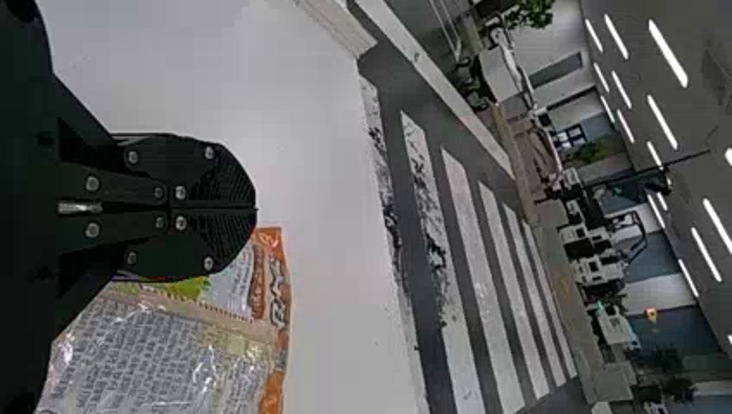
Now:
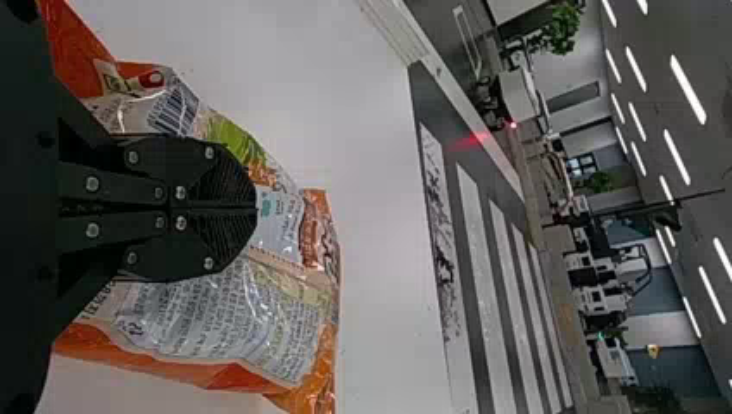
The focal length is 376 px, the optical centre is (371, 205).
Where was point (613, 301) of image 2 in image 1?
[610, 269]
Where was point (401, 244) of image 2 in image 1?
[351, 247]
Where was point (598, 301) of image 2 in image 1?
[595, 271]
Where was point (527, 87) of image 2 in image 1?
[507, 64]
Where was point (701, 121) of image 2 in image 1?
[683, 84]
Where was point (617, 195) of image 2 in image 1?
[607, 164]
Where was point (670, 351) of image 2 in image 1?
[669, 313]
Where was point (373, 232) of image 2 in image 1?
[315, 239]
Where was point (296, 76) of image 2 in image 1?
[213, 85]
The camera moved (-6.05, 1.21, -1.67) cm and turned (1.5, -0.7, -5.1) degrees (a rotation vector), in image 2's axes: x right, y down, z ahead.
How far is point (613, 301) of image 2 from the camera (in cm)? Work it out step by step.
Same point in image 1: (610, 269)
Lens distortion: small
Without the rotation = (610, 269) rotated by (-1.5, 0.7, 5.1) degrees = (611, 301)
Parallax in x = 611 − 613 = -2 px, too small to triangulate
Depth ≈ 832.6 cm
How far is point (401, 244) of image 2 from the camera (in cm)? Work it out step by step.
Same point in image 1: (351, 247)
Lens distortion: small
Without the rotation = (351, 247) rotated by (-1.5, 0.7, 5.1) degrees = (351, 255)
Parallax in x = 351 − 401 = -50 px
Pixels from centre = 351 − 371 = -20 px
Depth = (focal length × move right − pixels from centre × move ahead) ÷ parallax = (376 × (-6.05) − (-20) × (-1.67)) ÷ (-50) = (-2274.8 − 33.4) ÷ (-50) = -2308.2 ÷ (-50) = 46.2 cm
